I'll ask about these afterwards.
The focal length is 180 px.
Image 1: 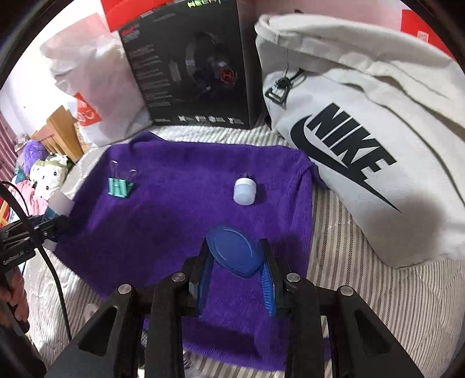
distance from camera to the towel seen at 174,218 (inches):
7.8
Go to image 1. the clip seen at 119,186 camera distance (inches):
8.7
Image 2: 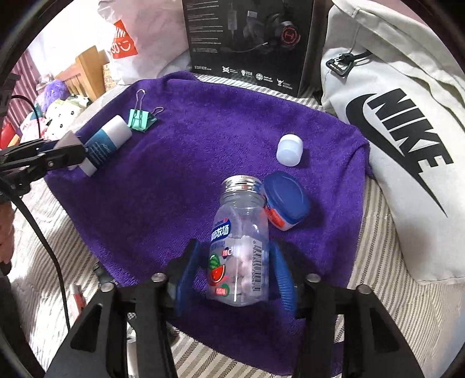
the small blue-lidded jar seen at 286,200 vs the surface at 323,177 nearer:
small blue-lidded jar seen at 286,200
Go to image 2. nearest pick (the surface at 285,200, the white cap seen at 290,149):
surface at 285,200
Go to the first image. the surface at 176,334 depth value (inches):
1.7
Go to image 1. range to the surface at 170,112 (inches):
11.5
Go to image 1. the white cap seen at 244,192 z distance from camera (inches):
7.2
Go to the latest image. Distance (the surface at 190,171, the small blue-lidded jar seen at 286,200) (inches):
3.7
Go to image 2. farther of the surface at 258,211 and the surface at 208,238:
surface at 208,238
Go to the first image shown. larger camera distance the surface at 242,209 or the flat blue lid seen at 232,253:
surface at 242,209
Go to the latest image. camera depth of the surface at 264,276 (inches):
3.6
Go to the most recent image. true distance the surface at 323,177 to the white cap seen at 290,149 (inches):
1.6
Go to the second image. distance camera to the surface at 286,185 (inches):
4.3
